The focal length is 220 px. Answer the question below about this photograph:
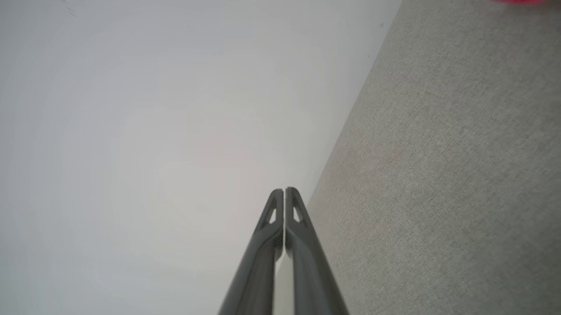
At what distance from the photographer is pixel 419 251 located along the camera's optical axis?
175 mm

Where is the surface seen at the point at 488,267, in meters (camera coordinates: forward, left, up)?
(0.127, -0.130, -0.070)

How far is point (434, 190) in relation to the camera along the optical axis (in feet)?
0.57

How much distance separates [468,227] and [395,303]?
0.10 m

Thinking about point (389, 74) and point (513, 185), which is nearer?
point (513, 185)

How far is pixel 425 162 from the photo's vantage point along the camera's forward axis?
18.9 cm

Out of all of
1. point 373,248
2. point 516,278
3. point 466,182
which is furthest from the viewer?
point 373,248

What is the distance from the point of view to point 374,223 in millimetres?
235

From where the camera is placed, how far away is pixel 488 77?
0.15 m

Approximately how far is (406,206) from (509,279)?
0.09 meters

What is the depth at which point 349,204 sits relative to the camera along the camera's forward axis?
30.0 cm

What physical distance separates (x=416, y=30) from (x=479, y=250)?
24.5 cm

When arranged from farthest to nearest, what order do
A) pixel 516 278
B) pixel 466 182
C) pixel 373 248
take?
pixel 373 248 → pixel 466 182 → pixel 516 278

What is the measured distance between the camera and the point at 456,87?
17.6 cm

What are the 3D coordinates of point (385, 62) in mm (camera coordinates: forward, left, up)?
(307, -152, 134)

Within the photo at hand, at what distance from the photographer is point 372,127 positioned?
294 mm

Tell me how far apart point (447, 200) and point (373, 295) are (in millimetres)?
125

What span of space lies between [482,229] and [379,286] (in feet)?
0.38

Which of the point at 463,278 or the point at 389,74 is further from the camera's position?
the point at 389,74

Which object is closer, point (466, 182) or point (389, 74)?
point (466, 182)

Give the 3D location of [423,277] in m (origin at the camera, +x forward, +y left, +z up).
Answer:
(0.168, -0.114, -0.097)

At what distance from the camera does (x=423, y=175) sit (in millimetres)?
188

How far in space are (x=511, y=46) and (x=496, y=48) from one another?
0.43 inches
